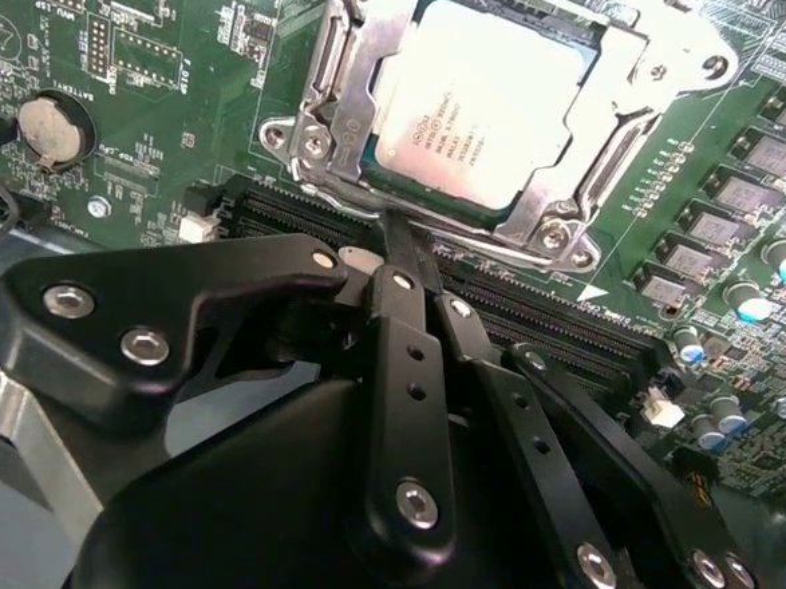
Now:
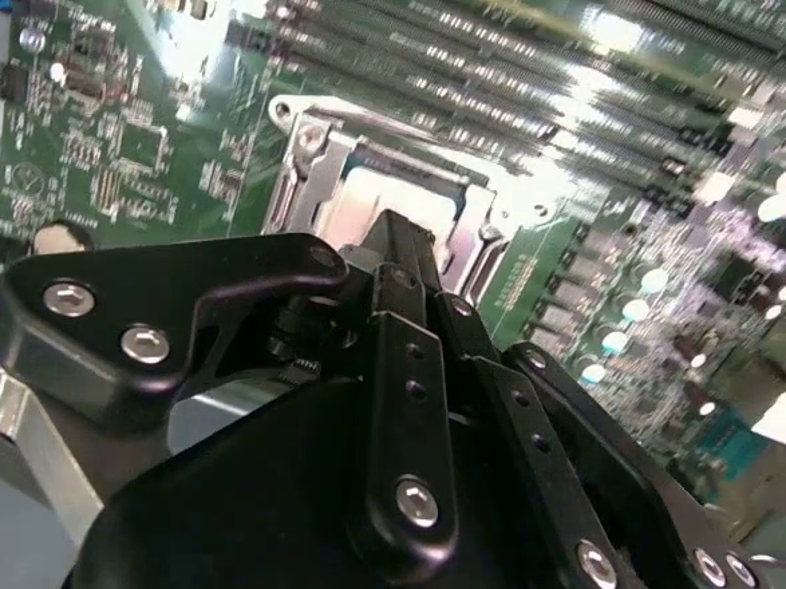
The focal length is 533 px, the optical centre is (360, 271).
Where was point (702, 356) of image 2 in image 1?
out of view
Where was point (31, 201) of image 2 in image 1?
[10, 66]
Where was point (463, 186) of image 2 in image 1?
[599, 29]
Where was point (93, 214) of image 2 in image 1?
[86, 83]
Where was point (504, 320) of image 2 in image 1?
[630, 233]
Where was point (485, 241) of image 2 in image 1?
[620, 118]
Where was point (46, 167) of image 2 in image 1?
[21, 18]
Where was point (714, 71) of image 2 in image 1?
out of view
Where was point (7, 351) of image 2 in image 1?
on the gripper
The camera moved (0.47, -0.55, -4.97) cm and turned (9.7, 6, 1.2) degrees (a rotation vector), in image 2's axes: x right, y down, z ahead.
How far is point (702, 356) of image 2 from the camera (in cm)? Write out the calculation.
Match in image 1: out of view, so can't triangulate
Depth by eye ≈ 18.9 cm
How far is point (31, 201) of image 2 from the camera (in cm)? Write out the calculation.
Match in image 1: (10, 66)
Lens distortion: small
Corrected for the turn = (10, 66) rotated by (-9.7, -6, -1.2) degrees = (-59, 161)
Shift in x = -59 - 31 = -90 px
Pixels from centre = -59 - 360 = -419 px
Depth = (focal length * move right - pixels from centre * move ahead) / shift = (533 * 0.47 - (-419) * (-4.97)) / (-90) = (250.51 - 2082.43) / (-90) = -1831.92 / (-90) = 20.4 cm
